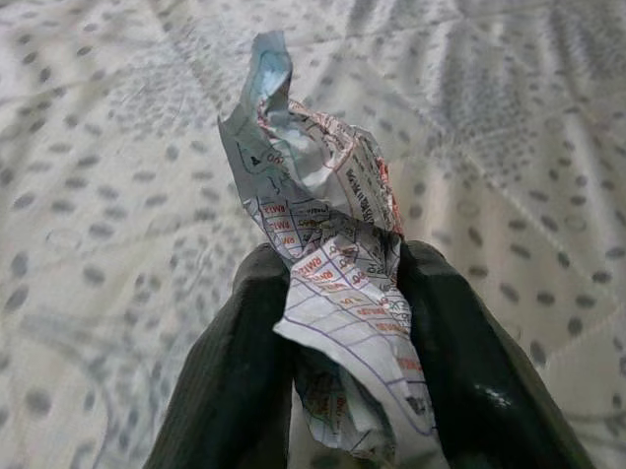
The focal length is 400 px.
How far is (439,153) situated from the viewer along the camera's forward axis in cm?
19.3

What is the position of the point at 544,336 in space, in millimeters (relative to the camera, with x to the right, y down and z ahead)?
(83, 36, 142)

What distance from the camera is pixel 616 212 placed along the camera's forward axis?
18.5 centimetres

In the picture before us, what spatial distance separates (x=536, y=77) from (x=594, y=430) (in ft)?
0.68

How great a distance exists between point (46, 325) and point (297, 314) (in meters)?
0.10

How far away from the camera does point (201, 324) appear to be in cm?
12.9

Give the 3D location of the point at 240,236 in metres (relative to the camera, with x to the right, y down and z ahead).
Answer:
(-0.028, 0.001, 0.151)

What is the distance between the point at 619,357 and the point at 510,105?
0.473 ft

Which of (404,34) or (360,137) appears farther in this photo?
(404,34)

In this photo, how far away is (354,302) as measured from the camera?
0.07 metres

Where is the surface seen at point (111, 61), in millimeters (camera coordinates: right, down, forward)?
(-103, -88, 203)

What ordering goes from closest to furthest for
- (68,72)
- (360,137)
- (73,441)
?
(360,137)
(73,441)
(68,72)

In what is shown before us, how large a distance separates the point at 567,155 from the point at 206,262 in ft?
0.62

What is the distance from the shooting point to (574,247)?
0.554ft

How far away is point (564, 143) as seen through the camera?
212mm

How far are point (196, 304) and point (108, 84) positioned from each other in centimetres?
12.9

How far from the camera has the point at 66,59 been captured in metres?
0.20

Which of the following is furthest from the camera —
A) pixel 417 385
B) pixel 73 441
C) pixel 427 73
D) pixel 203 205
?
pixel 427 73

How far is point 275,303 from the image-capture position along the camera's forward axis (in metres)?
0.07

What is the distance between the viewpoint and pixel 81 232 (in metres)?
0.14

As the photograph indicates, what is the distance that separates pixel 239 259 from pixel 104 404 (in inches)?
2.36

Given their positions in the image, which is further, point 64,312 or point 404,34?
point 404,34

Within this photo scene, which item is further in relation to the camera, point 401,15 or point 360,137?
point 401,15
